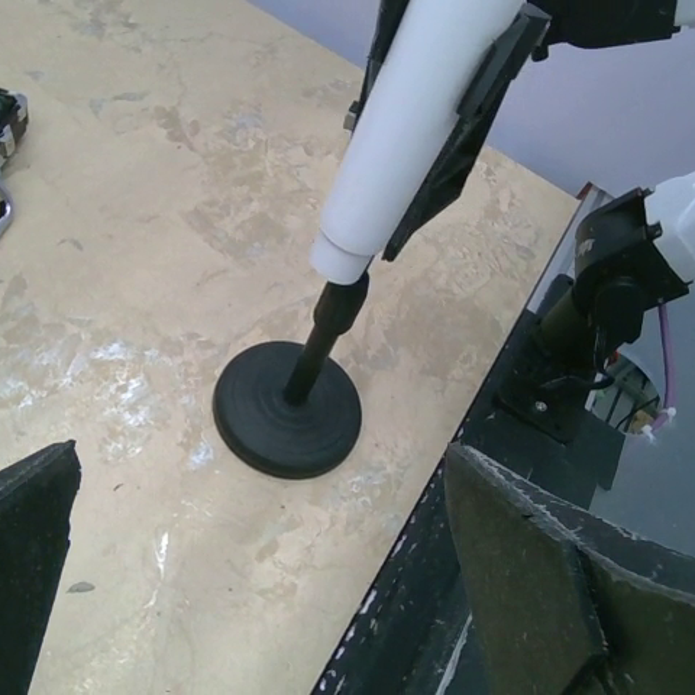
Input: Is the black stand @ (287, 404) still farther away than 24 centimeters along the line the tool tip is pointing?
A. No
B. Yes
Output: A. No
